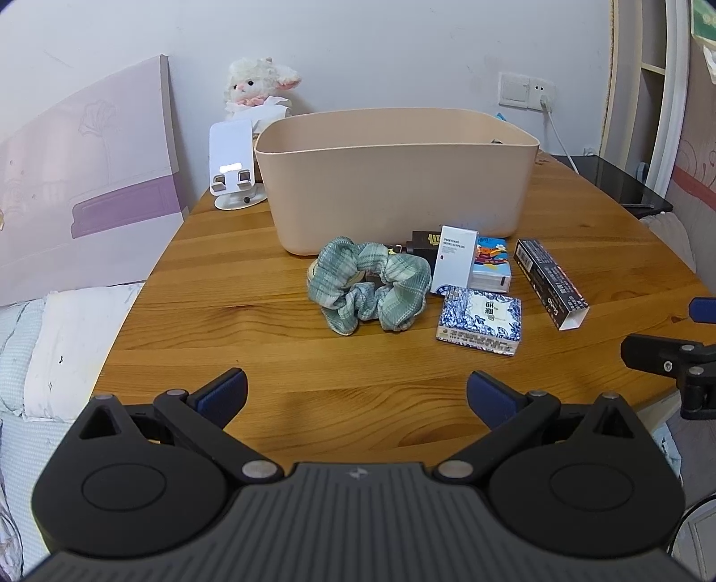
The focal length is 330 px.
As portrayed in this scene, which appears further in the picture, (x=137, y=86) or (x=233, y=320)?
(x=137, y=86)

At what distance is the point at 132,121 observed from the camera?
56.1 centimetres

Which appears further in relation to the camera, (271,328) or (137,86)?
(137,86)

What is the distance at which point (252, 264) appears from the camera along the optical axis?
13.93 inches

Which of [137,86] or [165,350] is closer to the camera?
[165,350]

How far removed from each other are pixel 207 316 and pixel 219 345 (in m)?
0.043

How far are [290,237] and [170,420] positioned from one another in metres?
0.268

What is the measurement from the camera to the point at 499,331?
231 millimetres

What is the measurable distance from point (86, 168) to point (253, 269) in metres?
0.687

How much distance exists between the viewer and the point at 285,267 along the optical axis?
34.4 cm

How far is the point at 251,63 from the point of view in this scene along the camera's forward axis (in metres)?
0.524

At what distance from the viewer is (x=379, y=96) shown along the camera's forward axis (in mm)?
680

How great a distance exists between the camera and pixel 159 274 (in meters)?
0.354

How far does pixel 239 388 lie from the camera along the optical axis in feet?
0.434

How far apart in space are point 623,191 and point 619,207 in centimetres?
24.1

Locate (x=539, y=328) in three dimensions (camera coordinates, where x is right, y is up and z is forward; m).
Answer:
(0.156, -0.030, 0.259)

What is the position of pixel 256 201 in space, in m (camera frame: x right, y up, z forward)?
(-0.154, 0.139, 0.476)

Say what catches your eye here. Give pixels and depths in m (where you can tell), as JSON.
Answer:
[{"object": "plush lamb", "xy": [260, 90], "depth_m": 0.552}, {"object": "green plaid scrunchie", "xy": [367, 284], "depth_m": 0.263}, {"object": "white phone stand", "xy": [233, 166], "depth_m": 0.430}, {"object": "white box", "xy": [454, 260], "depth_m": 0.278}, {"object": "bed", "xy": [54, 340]}, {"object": "colourful tissue pack", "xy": [492, 264], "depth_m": 0.291}]
